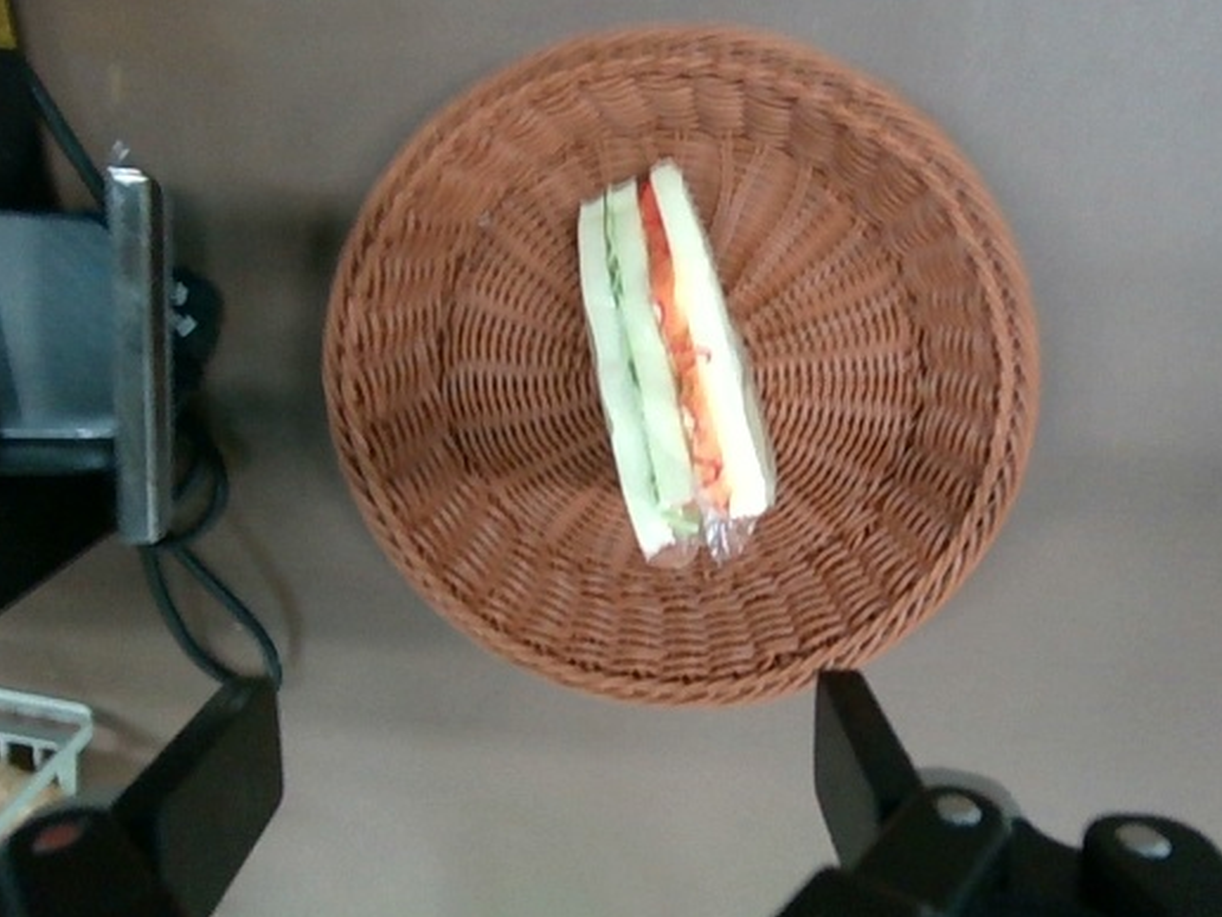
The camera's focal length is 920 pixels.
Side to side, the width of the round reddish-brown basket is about 29.1 cm.
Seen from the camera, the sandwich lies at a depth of 33.2 cm.
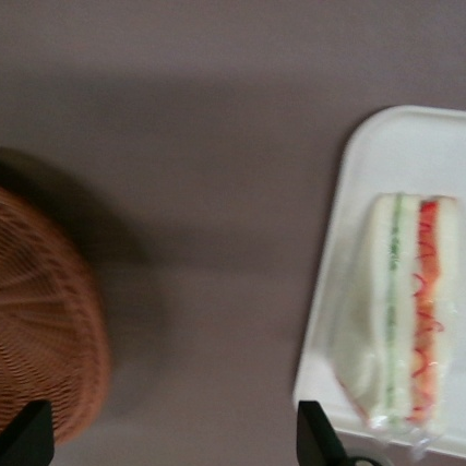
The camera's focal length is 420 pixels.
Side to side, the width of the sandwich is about 7.7 cm.
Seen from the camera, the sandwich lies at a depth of 25.9 cm.
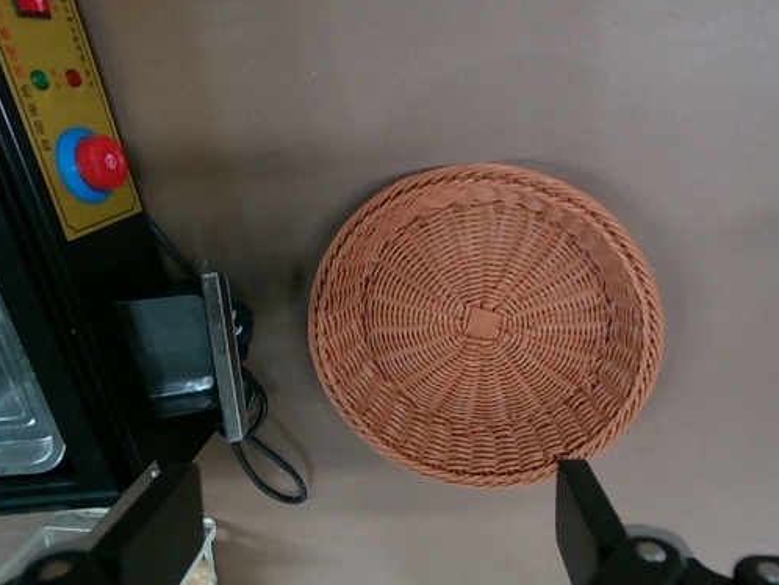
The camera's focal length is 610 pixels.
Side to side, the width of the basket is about 29.0 cm.
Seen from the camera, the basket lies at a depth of 54.4 cm.
